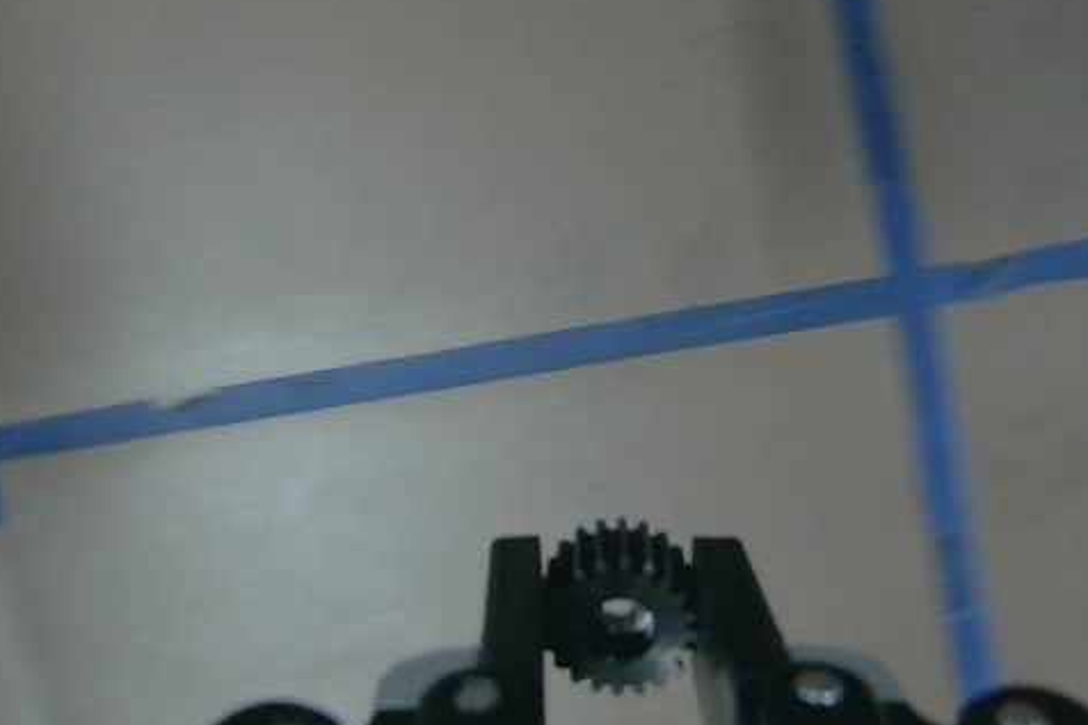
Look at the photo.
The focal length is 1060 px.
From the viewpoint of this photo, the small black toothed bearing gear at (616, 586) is 14 centimetres away.
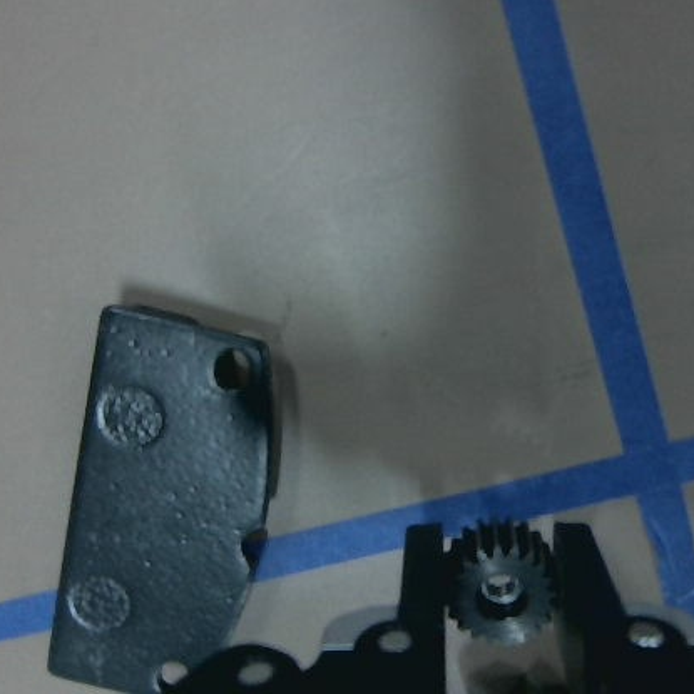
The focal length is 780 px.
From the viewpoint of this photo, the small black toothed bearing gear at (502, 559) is 15 centimetres away.
